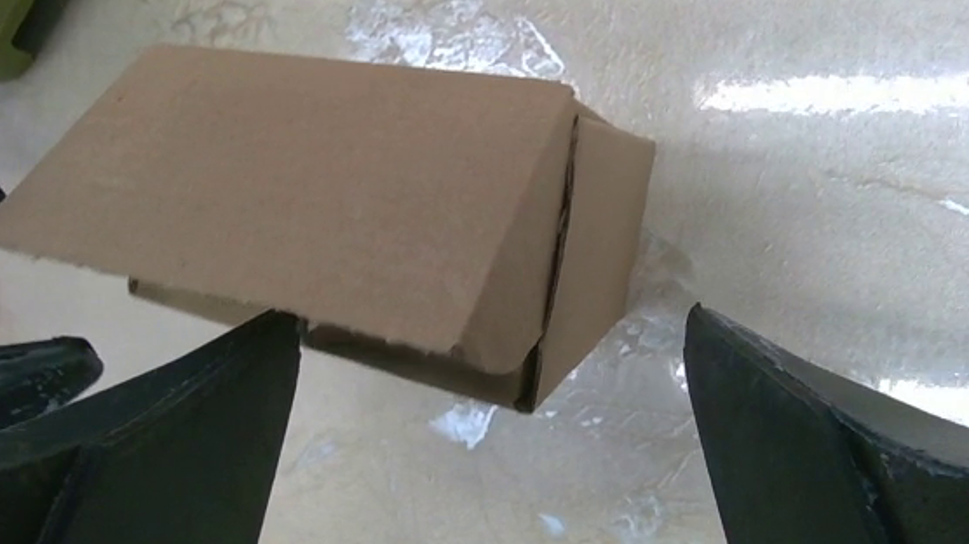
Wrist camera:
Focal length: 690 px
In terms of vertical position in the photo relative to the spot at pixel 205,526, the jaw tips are further up.
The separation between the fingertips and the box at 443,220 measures 1.7 inches.
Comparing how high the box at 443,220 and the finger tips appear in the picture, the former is higher.
